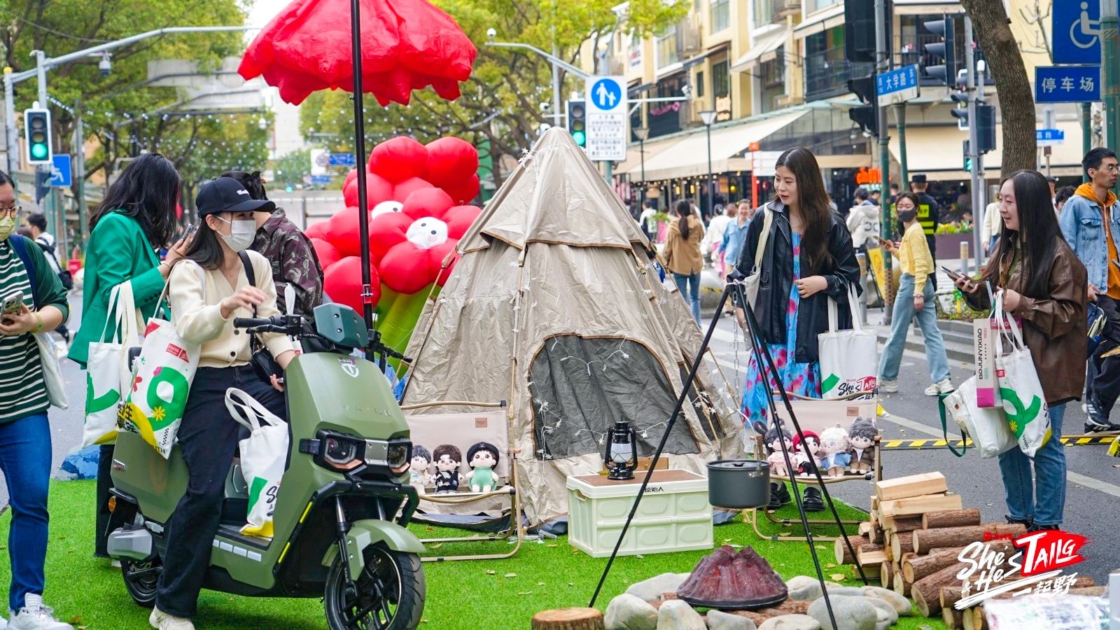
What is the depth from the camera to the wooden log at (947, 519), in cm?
572.3
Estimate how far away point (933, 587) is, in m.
5.316
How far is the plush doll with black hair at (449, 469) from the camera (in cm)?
716.4
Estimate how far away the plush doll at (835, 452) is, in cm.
706.6
